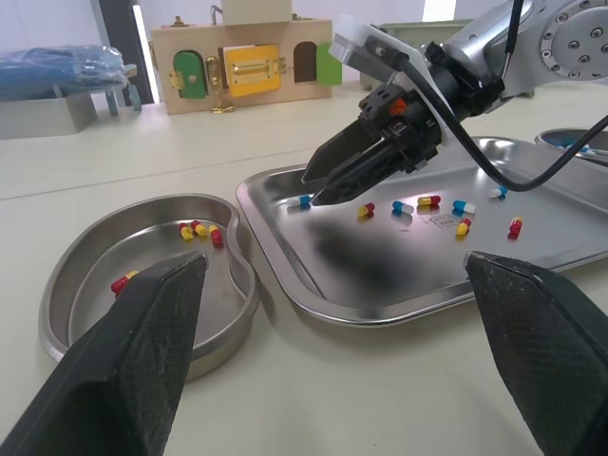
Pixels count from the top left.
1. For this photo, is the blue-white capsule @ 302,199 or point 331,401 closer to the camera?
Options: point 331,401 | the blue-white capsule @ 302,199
point 331,401
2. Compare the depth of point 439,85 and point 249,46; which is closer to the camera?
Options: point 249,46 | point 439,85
point 439,85
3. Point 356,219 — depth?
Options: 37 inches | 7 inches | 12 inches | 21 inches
12 inches
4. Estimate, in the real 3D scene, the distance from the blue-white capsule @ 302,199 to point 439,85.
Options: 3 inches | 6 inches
6 inches
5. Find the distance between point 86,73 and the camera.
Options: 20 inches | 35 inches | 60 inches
20 inches
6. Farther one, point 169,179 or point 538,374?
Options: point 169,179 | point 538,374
point 169,179
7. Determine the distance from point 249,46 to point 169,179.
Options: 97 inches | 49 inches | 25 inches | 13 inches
13 inches
